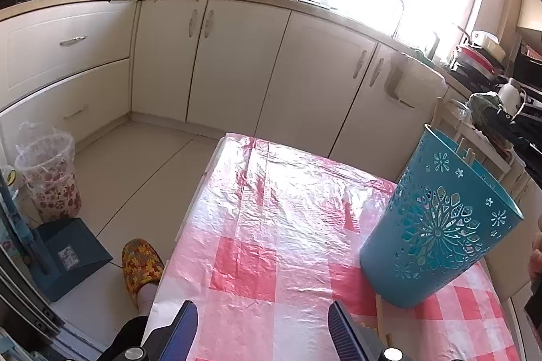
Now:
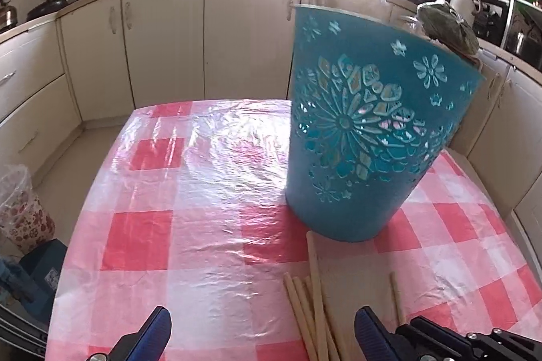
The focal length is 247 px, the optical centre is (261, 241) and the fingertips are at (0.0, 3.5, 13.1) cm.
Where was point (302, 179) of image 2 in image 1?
[383, 255]
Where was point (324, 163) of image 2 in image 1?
[411, 252]
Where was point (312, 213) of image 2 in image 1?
[382, 281]
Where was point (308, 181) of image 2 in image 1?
[390, 258]
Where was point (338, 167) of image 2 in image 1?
[420, 257]
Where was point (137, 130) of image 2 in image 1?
[233, 157]
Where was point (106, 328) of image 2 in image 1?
[217, 345]
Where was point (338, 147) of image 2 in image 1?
[426, 245]
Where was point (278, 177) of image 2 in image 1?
[354, 243]
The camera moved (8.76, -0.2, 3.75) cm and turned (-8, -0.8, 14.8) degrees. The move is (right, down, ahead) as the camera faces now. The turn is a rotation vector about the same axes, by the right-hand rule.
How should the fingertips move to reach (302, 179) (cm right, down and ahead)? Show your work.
In image 1: (383, 255)
Lens distortion: too large to triangulate
Depth by eye ~ 17.1 cm
Right of the camera = (x - centre x) * depth / focal length = (302 - 261) * 17.1 / 247 = 2.8 cm
Down from the camera = (y - centre y) * depth / focal length = (179 - 241) * 17.1 / 247 = -4.3 cm
From the fingertips = (right, down, depth) - fingertips = (2.8, -4.3, 17.1) - (0.0, 3.5, 13.1) = (2.8, -7.8, 4.0) cm
Between the fingers? no
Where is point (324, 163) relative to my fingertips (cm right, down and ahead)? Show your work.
In image 1: (411, 252)
Lens distortion: too large to triangulate
Depth by eye ~ 14.3 cm
Right of the camera ~ 3.9 cm
Down from the camera ~ -4.8 cm
From the fingertips = (right, down, depth) - fingertips = (3.9, -4.8, 14.3) - (0.0, 3.5, 13.1) = (3.9, -8.3, 1.2) cm
Between the fingers? no
